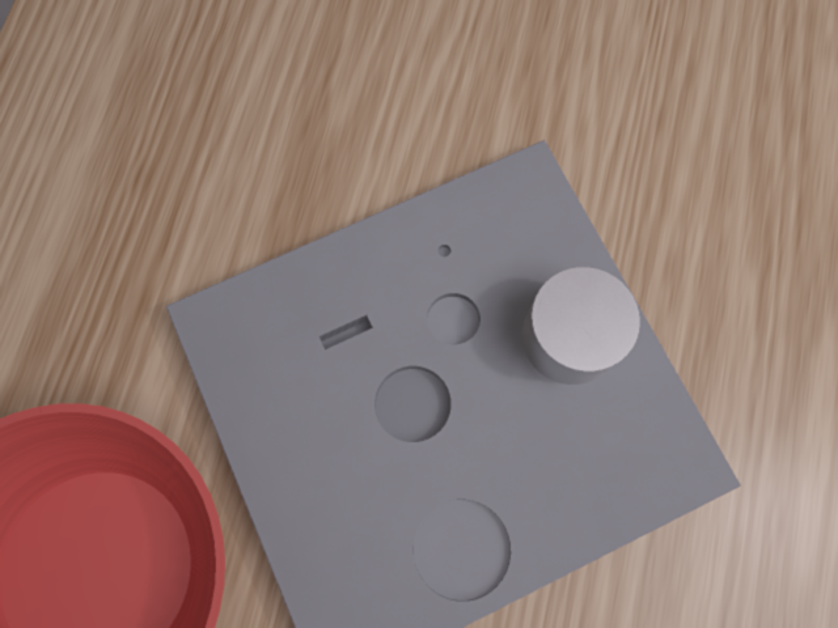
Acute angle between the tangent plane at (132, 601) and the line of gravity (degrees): 90
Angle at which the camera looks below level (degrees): 75
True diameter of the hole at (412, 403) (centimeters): 3
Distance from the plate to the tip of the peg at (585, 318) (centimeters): 3
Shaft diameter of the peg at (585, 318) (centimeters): 4
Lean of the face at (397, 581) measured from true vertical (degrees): 90
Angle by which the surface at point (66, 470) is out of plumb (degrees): 29
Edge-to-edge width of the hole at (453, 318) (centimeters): 2
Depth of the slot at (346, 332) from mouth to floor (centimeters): 1
